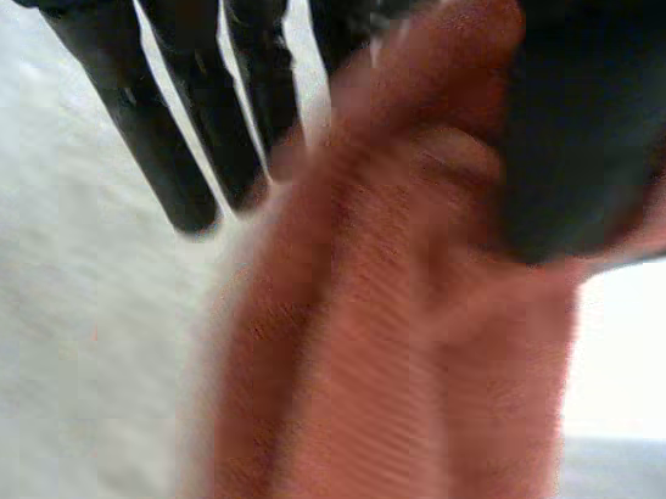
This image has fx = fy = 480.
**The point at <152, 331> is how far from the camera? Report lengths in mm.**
I'd say 632 mm.

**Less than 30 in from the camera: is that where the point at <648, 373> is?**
Yes

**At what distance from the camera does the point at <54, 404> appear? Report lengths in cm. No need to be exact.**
Around 55 cm.

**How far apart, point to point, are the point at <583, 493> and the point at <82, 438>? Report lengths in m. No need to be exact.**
Close to 0.52 m.

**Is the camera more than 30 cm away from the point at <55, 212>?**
Yes

